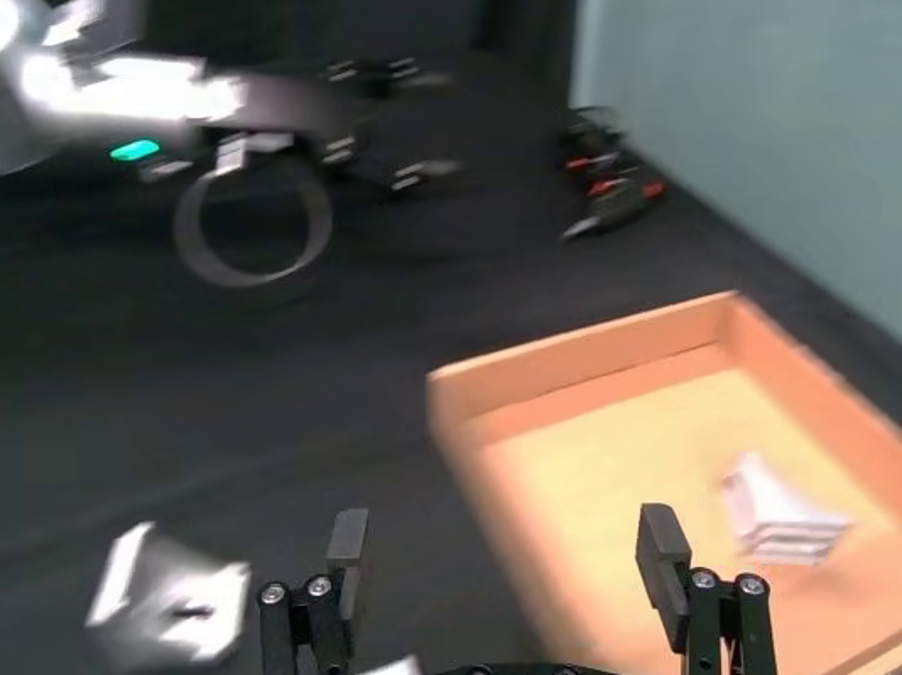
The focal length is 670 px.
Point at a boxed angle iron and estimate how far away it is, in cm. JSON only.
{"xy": [779, 507], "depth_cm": 29.4}
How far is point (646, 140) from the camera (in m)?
1.046
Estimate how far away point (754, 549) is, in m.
0.307
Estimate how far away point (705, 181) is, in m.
0.945
